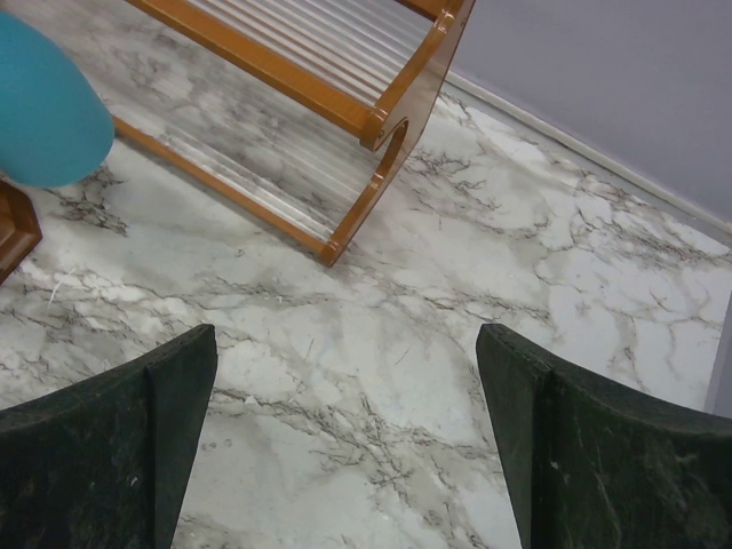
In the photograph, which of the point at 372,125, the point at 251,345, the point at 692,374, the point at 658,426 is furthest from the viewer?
the point at 692,374

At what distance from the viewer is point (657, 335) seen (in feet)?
1.469

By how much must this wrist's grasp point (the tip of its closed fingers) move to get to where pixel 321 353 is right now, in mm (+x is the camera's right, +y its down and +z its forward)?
(-34, 50, 248)

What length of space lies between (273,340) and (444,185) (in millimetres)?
235

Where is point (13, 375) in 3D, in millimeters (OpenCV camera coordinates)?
(-286, 80, 359)

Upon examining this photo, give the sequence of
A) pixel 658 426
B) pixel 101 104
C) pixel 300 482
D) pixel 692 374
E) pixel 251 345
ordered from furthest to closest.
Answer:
1. pixel 692 374
2. pixel 251 345
3. pixel 300 482
4. pixel 101 104
5. pixel 658 426

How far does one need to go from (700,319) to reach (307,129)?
45.4cm

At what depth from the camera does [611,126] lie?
1.611ft

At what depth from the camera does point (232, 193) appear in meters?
0.407

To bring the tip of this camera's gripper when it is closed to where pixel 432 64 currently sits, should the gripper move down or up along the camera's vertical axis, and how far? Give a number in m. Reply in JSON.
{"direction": "up", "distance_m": 0.167}

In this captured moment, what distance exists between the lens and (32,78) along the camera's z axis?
25.7cm

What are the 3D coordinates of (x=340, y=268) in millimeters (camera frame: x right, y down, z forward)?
(-26, -8, 427)

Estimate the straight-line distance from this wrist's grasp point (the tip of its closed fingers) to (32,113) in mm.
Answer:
254

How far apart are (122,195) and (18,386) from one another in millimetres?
183

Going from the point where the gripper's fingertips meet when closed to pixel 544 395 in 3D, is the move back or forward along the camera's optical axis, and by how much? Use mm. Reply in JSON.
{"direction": "back", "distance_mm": 53}

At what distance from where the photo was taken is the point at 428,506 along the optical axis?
0.368 metres

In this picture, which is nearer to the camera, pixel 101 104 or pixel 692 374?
pixel 101 104

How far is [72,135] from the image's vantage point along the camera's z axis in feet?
0.956

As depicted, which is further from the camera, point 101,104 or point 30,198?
point 30,198

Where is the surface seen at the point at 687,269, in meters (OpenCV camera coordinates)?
(0.344, -0.008, 0.479)

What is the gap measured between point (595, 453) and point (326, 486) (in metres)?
0.328

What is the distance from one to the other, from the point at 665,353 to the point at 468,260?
21.6cm

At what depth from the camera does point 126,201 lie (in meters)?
0.419

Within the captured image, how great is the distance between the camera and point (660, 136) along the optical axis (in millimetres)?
473

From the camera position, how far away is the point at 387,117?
11.09 inches

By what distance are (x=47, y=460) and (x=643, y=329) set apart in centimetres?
50.1

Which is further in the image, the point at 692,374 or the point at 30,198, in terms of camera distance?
the point at 692,374
